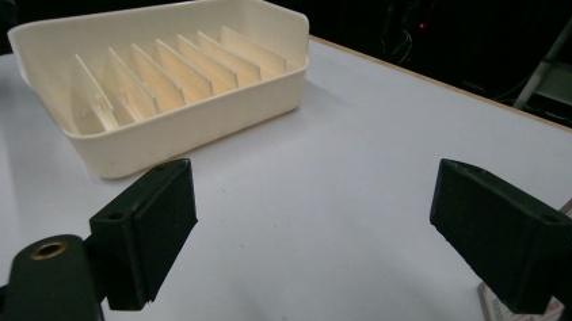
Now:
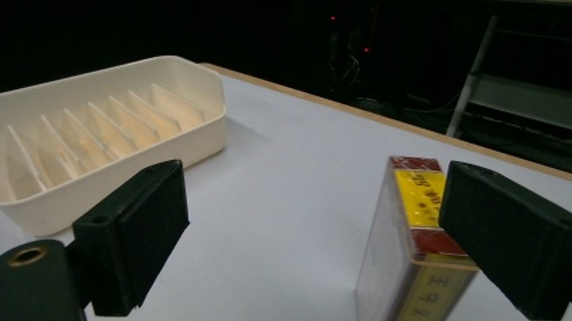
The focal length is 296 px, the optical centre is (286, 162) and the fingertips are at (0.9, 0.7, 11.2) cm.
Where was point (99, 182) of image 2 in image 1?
[170, 126]
